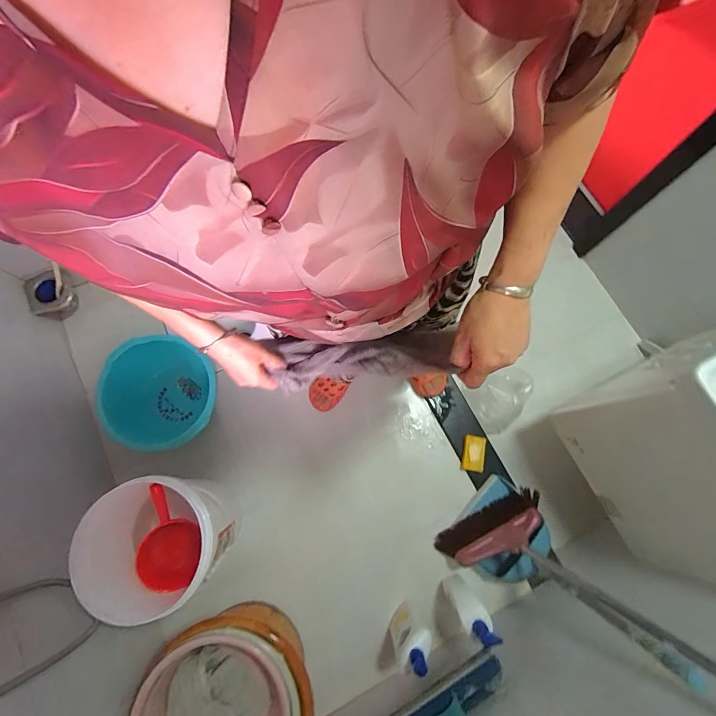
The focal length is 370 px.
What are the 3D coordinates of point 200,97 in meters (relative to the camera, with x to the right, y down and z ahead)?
(-0.066, -0.108, 0.154)

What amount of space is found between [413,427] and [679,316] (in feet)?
3.12

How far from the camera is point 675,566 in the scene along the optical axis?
877 millimetres

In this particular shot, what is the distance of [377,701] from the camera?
95.8cm

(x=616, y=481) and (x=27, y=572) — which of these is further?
(x=616, y=481)

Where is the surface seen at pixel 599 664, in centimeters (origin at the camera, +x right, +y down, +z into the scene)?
(52.5, 66.7, 80.1)

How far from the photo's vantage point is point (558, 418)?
114.3 cm

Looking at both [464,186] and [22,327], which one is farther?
[22,327]

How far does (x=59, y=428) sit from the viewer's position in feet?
3.53

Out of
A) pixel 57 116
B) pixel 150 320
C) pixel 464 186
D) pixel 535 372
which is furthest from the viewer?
pixel 150 320

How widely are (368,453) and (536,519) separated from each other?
51.8 centimetres

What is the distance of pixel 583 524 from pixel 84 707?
1.32 m

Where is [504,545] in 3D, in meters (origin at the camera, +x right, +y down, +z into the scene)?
(0.415, 0.530, 1.040)

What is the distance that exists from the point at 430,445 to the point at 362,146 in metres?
1.12

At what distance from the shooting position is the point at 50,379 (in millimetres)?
1130

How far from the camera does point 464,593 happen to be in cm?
94.3

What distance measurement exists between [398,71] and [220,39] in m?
0.07

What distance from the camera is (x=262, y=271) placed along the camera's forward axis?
0.23m

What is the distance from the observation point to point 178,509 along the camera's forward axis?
1057 millimetres

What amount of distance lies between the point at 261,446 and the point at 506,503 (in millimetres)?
780

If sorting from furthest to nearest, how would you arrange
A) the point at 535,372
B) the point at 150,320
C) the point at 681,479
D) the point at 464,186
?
the point at 150,320 > the point at 535,372 > the point at 681,479 > the point at 464,186

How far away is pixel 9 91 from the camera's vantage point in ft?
0.50
